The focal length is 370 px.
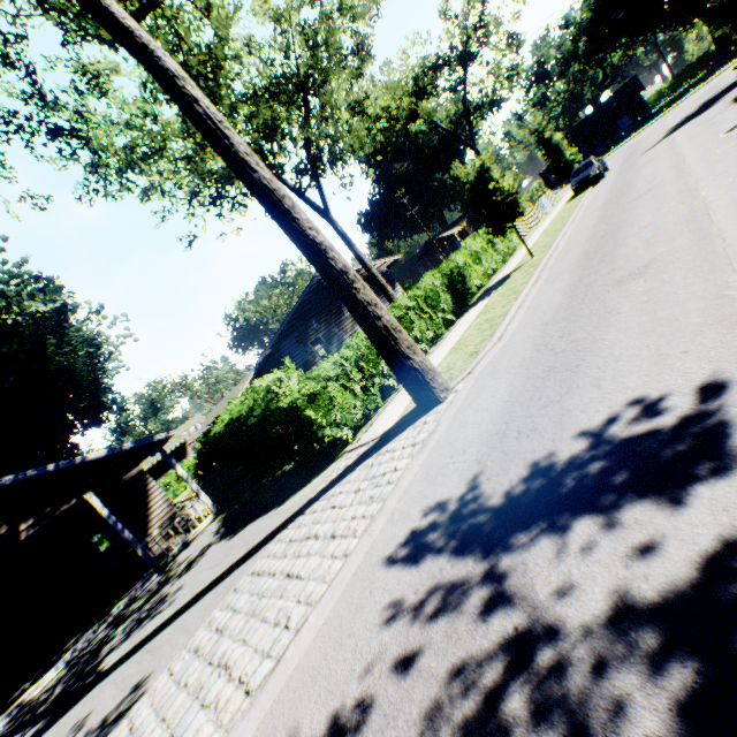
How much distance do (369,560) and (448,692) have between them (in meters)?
2.19

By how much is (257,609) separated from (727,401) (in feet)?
20.7

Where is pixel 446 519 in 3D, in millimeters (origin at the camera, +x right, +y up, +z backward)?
(935, -1822, -4434)

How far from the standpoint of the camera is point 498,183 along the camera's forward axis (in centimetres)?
1535

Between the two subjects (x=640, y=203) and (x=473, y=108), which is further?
(x=473, y=108)

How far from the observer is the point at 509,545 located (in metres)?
3.47

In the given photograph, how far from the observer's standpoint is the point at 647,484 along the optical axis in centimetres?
305

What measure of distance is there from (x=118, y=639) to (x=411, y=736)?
1033cm

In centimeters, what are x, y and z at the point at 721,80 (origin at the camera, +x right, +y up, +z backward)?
(2662, 2176, -2780)

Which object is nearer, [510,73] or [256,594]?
[256,594]

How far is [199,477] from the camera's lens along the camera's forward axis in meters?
37.9

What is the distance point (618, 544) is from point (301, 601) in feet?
13.2

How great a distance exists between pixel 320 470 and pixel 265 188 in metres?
7.01

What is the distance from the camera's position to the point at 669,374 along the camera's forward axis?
4004 mm

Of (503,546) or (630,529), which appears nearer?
(630,529)

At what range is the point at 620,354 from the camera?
501 cm

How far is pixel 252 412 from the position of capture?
10.6 metres

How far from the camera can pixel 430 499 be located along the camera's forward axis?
506cm

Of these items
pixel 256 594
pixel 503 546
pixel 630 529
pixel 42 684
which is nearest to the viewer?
pixel 630 529

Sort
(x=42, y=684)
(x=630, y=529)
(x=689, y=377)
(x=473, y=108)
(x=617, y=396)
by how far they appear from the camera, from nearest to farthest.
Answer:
(x=630, y=529)
(x=689, y=377)
(x=617, y=396)
(x=42, y=684)
(x=473, y=108)

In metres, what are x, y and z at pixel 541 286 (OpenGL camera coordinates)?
(5.24, 2.49, -11.15)

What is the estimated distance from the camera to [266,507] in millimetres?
10602

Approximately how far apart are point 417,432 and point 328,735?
16.3 ft
